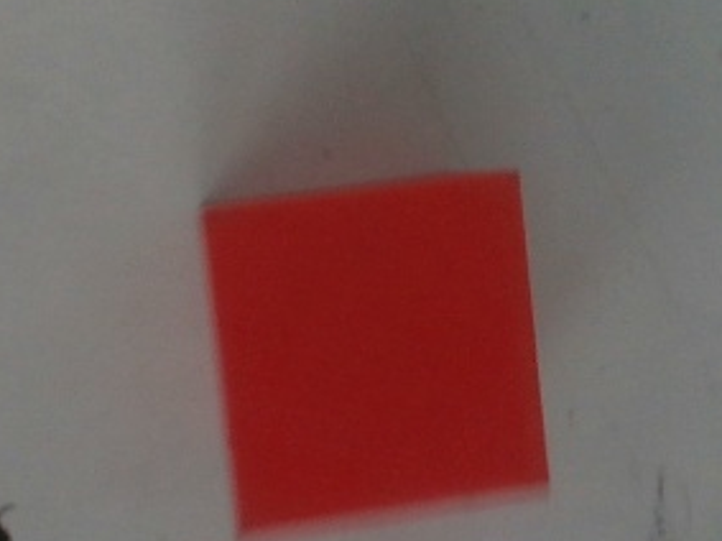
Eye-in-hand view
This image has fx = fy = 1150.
Prompt: Tell me the distance from the viewpoint to the red cube at [376, 348]. I need it in centimetres. Format: JSON
Response: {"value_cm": 17.8}

Prompt: Find the distance between pixel [108, 468] and the camera. I need it in centimetres. Format: JSON
Response: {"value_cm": 22.5}

Prompt: Along the viewing direction, how far away is pixel [159, 253]? I need it in centimetres. Format: JSON
Response: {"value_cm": 22.3}

Prompt: how far is pixel [57, 276] from the red cube at [376, 348] in real life
I need it in centimetres. Format: JSON
Response: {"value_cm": 7.5}

Prompt: Is pixel [223, 496] less than 35 cm out from the lens? Format: JSON
Response: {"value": true}

Prompt: How far is pixel [570, 304] from me, looking through this camera? I need it in centimetres. Format: JSON
Response: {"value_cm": 23.7}

Prompt: Tell me if pixel [570, 465] is nearer to the camera than 49 cm. Format: JSON
Response: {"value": true}

